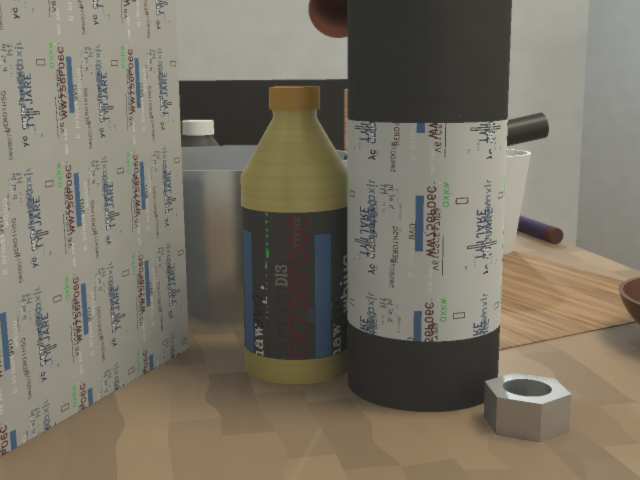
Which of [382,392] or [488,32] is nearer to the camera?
[488,32]

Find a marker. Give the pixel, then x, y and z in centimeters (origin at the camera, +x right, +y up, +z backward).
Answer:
(540, 230), at (23.7, 1.0, -90.5)

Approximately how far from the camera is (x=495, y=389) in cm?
43.4

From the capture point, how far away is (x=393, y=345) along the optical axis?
45.2cm

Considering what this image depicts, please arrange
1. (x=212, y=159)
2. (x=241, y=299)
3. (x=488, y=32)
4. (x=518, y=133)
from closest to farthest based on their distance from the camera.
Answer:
(x=488, y=32)
(x=241, y=299)
(x=518, y=133)
(x=212, y=159)

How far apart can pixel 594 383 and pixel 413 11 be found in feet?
0.799

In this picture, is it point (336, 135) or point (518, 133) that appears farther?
point (336, 135)

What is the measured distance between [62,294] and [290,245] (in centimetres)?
12.7

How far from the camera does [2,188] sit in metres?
0.395

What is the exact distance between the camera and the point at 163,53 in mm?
511

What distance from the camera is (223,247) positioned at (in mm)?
583

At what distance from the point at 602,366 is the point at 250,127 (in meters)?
0.900

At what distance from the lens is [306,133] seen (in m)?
0.484

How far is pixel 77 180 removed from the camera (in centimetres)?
44.5

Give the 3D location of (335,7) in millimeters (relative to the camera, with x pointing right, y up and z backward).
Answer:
(25, 379, -1372)

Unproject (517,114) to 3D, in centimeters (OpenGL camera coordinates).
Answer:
(84.6, 53.8, -360.3)

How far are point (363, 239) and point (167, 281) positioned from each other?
0.478 feet

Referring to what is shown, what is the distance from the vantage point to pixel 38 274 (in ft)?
1.384
